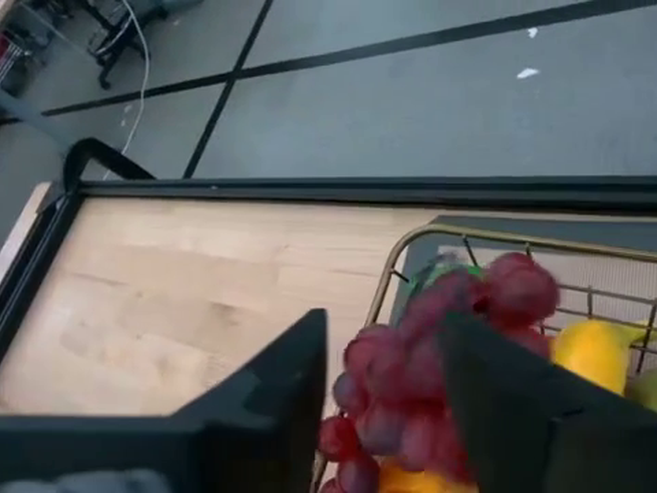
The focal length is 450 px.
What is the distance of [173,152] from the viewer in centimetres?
225.4

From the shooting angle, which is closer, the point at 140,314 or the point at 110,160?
the point at 140,314

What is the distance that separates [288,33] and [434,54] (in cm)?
88.7

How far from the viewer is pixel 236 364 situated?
39.8cm

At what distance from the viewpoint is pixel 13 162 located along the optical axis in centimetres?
333.5

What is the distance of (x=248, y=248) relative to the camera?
0.451m

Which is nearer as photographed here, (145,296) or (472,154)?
(145,296)

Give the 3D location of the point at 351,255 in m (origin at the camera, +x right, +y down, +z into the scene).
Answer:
(0.020, 0.008, 0.383)

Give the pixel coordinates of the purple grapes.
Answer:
[411, 371]

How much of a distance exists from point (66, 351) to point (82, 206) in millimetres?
234

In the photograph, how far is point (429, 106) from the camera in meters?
1.532

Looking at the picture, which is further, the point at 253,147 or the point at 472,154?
the point at 253,147

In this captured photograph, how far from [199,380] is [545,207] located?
1.082 feet

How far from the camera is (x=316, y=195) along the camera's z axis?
1.365 feet

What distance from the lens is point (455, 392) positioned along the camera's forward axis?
91mm

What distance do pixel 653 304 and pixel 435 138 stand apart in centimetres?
128.7

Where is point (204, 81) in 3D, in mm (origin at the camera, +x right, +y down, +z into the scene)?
(-669, -891, 2402)

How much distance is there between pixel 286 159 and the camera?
5.860 feet
